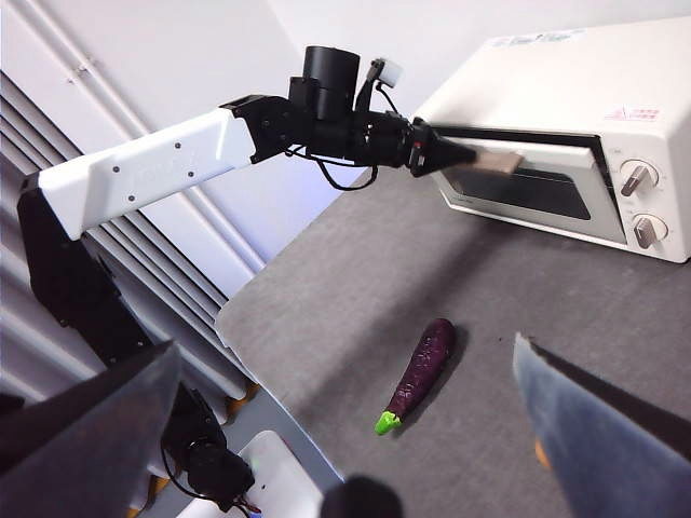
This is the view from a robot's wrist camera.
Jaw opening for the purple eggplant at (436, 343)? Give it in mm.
36 millimetres.
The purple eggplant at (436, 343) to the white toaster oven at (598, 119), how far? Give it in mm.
311 millimetres.
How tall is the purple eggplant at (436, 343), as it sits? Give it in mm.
38 millimetres.
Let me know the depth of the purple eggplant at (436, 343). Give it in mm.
615 millimetres.
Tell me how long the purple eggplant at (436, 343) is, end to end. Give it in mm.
152 millimetres.
